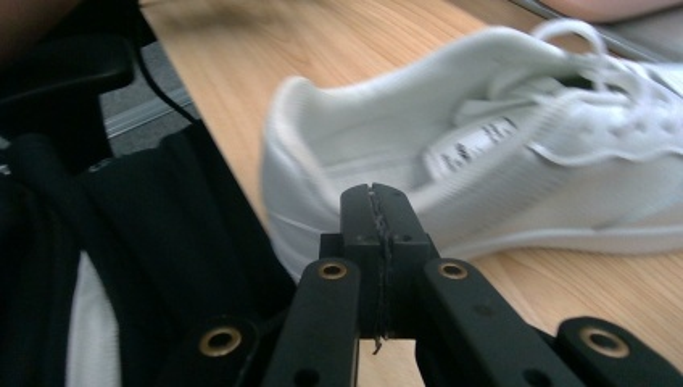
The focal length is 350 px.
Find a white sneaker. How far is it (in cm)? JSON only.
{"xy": [521, 133], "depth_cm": 10.9}
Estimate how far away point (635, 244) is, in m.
0.17
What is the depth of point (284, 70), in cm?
29.6
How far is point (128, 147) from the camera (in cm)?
114.0
